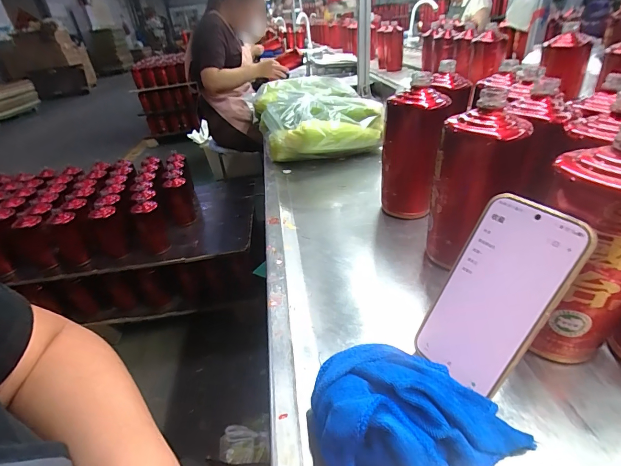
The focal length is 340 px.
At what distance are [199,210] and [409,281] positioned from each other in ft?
3.776

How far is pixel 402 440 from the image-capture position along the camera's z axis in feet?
0.714

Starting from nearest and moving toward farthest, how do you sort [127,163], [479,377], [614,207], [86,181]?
[614,207]
[479,377]
[86,181]
[127,163]

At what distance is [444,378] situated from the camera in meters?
0.266

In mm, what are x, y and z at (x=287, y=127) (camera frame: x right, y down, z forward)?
(-46, -209, 679)

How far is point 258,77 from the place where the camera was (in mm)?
1367

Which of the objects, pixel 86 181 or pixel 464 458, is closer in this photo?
pixel 464 458

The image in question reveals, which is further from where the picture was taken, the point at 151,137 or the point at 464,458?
the point at 151,137

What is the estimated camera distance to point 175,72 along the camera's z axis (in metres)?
2.162

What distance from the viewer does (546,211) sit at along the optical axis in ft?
0.781

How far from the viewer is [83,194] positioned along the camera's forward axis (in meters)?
1.141

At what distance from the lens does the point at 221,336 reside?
3.906ft

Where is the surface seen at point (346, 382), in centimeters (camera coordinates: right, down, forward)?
(2.6, 11.1, 25.5)

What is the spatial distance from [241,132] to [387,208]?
1099 millimetres

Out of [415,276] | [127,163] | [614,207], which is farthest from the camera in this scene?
[127,163]

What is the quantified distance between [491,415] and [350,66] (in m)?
1.403

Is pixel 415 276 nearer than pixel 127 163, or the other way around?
pixel 415 276

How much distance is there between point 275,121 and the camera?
0.692m

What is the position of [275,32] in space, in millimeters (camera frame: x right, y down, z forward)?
(-236, -1341, 2304)

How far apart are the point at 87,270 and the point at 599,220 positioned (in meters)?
1.255

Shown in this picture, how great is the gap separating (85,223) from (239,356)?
65.0 centimetres

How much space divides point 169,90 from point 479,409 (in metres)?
2.607

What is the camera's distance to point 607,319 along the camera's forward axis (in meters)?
0.262
